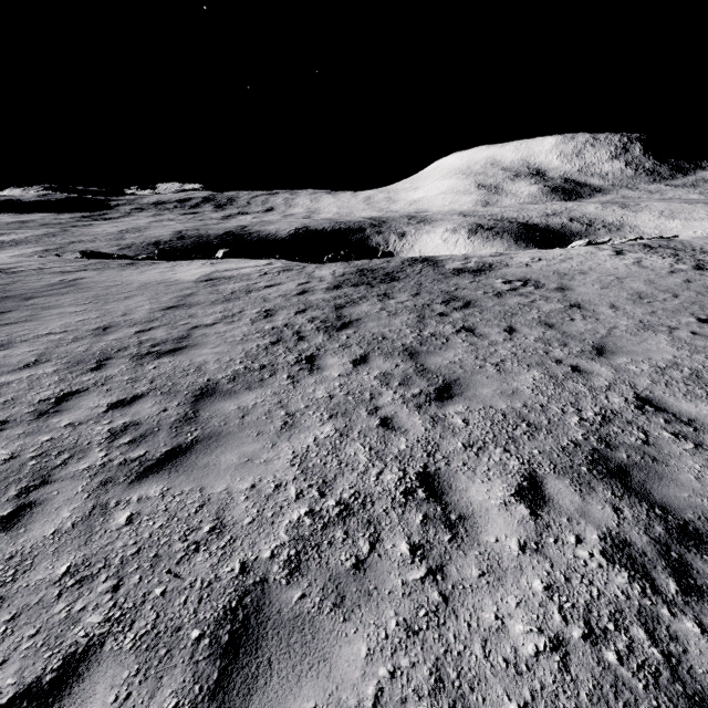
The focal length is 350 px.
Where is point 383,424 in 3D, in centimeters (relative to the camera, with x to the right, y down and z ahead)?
(42, 100, 505)

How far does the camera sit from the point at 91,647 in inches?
93.0

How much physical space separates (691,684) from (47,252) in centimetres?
10761

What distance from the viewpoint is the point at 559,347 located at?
767 centimetres

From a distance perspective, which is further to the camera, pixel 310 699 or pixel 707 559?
pixel 707 559

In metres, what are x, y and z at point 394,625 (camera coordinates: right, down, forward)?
(0.29, 1.92, 2.51)

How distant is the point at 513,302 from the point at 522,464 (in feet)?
26.5

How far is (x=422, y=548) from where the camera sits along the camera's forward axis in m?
3.10

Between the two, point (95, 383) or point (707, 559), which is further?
point (95, 383)

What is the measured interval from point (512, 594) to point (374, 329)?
6.83 meters

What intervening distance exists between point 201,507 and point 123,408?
2793 mm

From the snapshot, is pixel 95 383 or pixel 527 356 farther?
pixel 527 356

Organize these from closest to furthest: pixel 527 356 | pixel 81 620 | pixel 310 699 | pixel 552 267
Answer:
pixel 310 699 → pixel 81 620 → pixel 527 356 → pixel 552 267

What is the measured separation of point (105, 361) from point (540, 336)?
9.53 m

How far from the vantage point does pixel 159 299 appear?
1231 centimetres

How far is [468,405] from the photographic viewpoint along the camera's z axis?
5488 mm

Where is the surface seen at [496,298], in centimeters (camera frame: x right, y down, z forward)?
(465, -183, 1158)

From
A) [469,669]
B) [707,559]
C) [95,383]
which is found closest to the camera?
[469,669]

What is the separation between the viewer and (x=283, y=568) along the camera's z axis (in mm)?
2930

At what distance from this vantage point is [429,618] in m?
2.54

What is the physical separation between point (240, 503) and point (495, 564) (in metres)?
2.43

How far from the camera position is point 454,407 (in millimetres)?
5438

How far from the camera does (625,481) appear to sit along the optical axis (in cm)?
388
